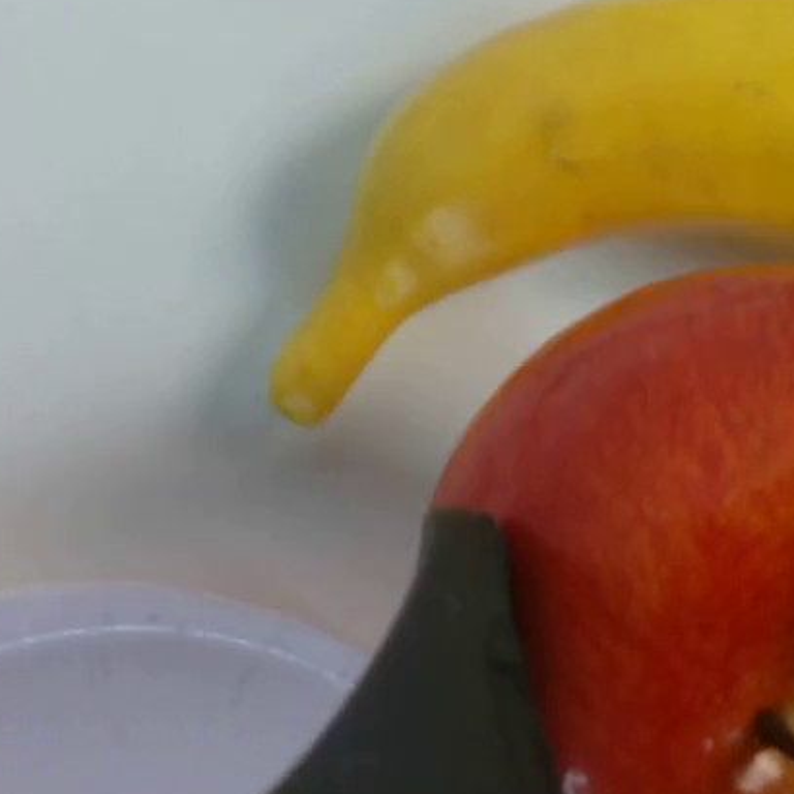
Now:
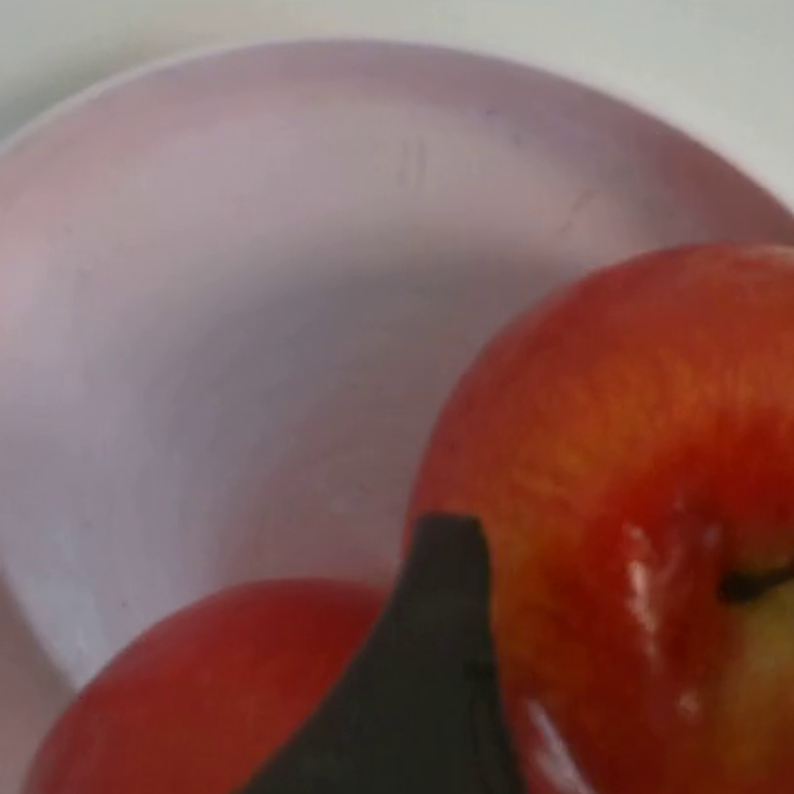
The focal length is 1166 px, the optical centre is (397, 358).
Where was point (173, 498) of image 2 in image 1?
out of view
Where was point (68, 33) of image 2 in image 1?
out of view
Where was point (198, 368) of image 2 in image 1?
out of view
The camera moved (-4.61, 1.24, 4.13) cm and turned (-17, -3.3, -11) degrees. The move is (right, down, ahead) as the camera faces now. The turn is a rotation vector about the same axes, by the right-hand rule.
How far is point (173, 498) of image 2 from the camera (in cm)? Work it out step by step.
Same point in image 1: out of view, so can't triangulate
Depth by eye ≈ 22.7 cm
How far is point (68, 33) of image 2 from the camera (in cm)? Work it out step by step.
Same point in image 1: out of view, so can't triangulate
Depth by eye ≈ 20.2 cm
